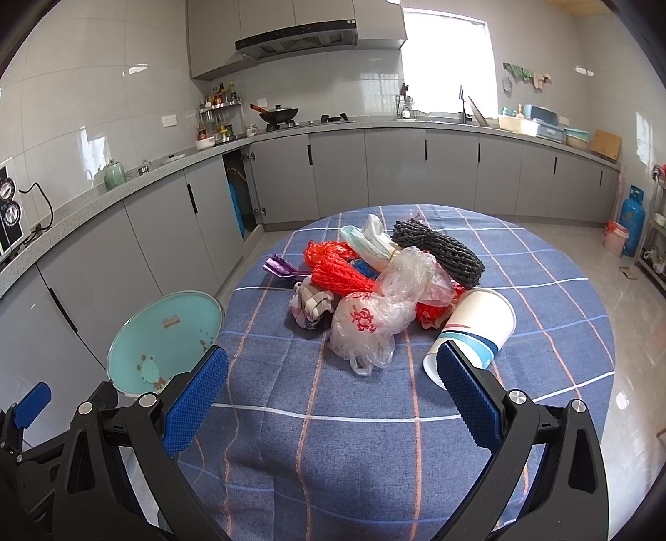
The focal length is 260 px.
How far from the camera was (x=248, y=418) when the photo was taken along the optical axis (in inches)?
7.77

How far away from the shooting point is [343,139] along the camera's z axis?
159.1 cm

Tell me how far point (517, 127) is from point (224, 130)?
2518mm

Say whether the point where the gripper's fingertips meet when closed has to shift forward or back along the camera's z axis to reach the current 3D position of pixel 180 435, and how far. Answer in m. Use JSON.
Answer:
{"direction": "back", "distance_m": 0.068}

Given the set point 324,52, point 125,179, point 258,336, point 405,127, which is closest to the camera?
point 258,336

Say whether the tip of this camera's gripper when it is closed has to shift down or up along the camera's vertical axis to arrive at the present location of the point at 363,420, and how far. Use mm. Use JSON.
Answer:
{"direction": "down", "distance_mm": 84}

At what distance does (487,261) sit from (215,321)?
470 millimetres

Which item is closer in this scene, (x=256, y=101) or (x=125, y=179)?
(x=125, y=179)

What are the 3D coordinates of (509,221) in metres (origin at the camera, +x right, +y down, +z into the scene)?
(1.535, -0.445, 1.767)

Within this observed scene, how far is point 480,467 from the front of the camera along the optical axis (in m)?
0.128

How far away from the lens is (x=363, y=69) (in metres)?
1.688

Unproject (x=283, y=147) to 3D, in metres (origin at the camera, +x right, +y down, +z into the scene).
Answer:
(-0.323, -0.887, 1.648)

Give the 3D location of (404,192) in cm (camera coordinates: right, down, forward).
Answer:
(54.9, -59.6, 176.5)

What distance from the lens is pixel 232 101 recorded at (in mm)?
1804

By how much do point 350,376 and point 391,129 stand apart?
172.1 centimetres

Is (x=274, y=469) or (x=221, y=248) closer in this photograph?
(x=274, y=469)

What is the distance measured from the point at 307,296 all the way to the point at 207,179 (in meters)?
1.203

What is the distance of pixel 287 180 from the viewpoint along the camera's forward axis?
1790 millimetres

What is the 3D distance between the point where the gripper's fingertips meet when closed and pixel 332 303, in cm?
14.6

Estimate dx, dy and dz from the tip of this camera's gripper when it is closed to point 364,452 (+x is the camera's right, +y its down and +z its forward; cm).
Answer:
(2.6, 10.0, 3.1)

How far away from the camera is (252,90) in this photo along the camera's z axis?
1.834 m

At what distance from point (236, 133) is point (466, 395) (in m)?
2.588

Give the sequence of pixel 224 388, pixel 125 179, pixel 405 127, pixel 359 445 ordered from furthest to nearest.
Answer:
pixel 405 127 → pixel 125 179 → pixel 224 388 → pixel 359 445

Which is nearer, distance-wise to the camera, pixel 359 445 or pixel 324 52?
pixel 359 445

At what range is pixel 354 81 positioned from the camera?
1760mm

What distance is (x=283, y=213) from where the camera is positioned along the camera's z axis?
6.374ft

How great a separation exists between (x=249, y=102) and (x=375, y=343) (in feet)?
8.080
